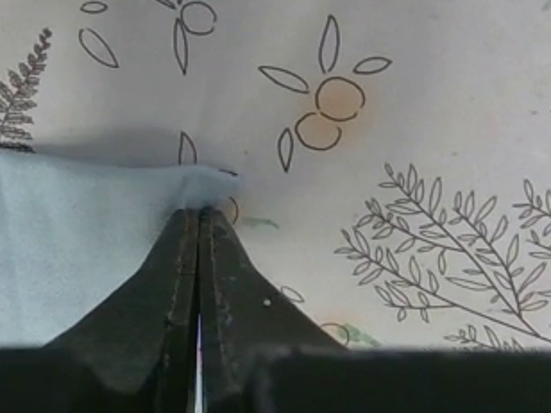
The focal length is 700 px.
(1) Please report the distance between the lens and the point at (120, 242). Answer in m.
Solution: 0.153 m
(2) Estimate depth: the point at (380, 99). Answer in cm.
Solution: 13.7 cm
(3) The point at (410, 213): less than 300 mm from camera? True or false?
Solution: true
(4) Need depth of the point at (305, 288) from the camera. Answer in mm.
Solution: 161 mm
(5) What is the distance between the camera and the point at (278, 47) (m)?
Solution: 0.132 m
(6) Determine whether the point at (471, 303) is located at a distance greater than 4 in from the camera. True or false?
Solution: true
